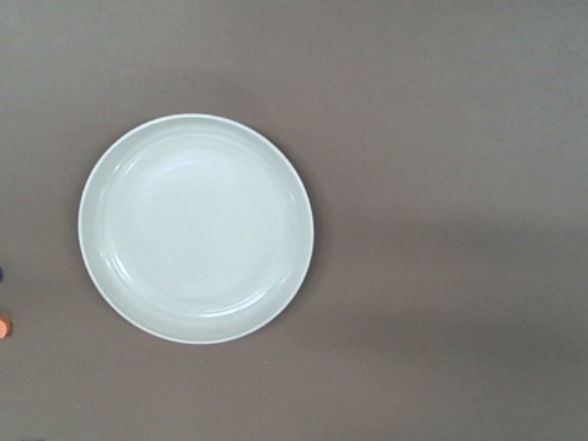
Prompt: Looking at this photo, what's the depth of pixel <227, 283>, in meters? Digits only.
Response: 0.496

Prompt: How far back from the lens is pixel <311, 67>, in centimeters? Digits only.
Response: 46.6

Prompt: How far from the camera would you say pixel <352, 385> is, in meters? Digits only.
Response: 0.524

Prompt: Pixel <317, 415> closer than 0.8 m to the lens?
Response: yes

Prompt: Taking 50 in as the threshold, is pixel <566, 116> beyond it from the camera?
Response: no

